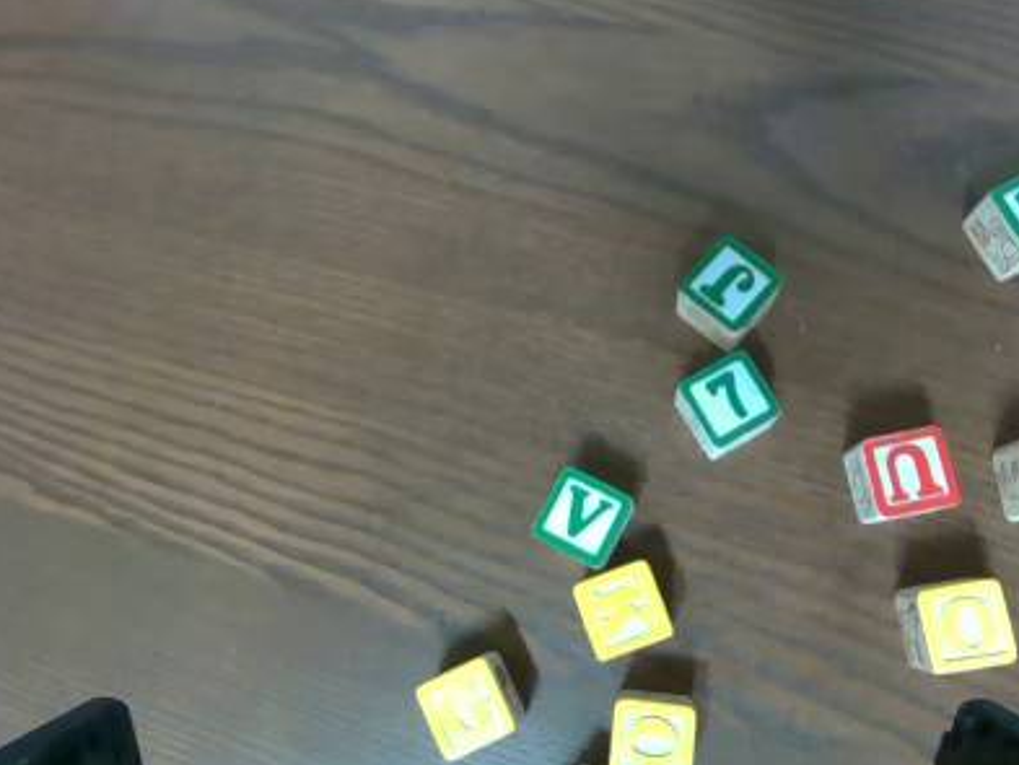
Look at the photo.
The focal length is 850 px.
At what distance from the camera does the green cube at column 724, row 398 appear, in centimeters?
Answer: Around 32.3 cm.
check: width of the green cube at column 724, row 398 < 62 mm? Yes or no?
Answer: Yes.
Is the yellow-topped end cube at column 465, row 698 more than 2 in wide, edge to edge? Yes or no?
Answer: No.
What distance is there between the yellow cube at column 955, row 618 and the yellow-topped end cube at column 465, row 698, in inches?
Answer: Around 7.1 in.
